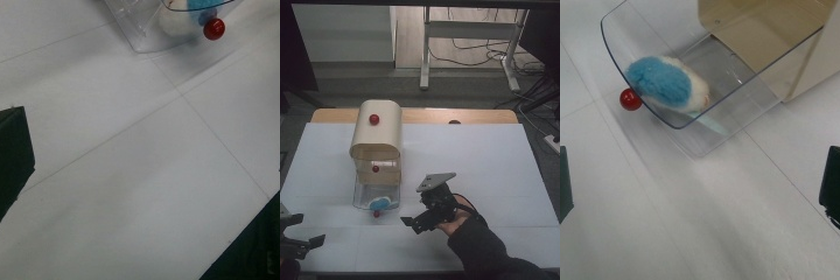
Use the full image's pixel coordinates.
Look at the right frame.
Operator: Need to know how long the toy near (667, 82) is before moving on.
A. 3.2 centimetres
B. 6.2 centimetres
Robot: B. 6.2 centimetres
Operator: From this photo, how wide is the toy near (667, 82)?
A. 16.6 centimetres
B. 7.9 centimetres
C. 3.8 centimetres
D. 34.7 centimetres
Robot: C. 3.8 centimetres
